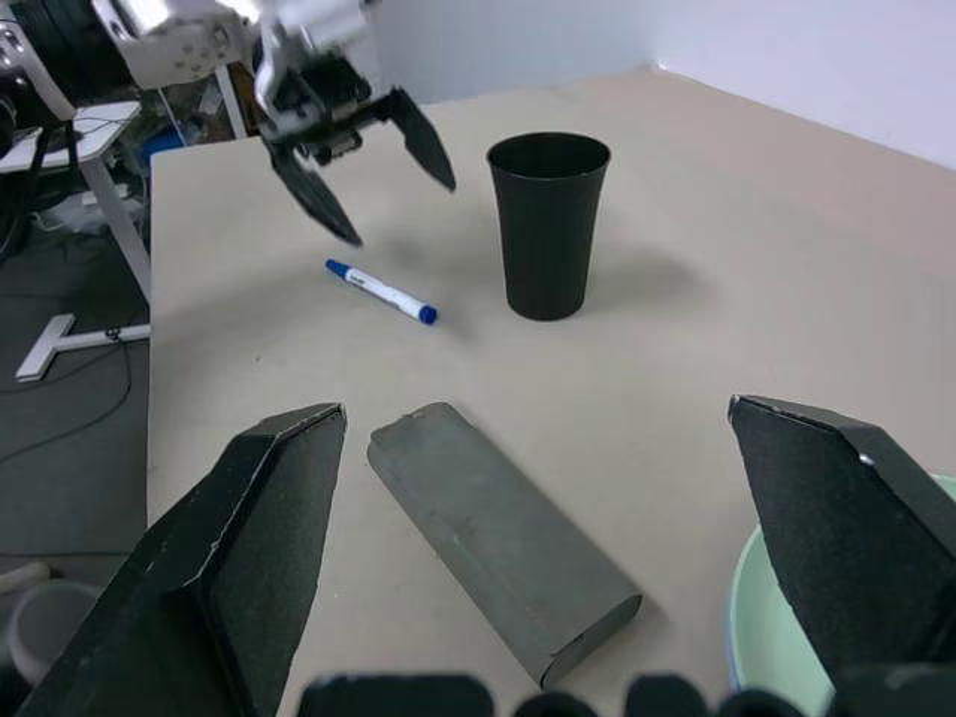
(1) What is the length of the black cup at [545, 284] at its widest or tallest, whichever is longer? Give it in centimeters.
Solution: 12.0 cm or so.
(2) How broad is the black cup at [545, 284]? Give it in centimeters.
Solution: That'd be about 6.1 cm.
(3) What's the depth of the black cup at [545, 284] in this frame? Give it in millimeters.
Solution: It's about 385 mm away.
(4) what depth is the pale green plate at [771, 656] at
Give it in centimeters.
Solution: It's 21.4 cm away.
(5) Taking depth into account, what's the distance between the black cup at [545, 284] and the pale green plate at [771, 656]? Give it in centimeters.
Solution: My estimate is 24.1 cm.
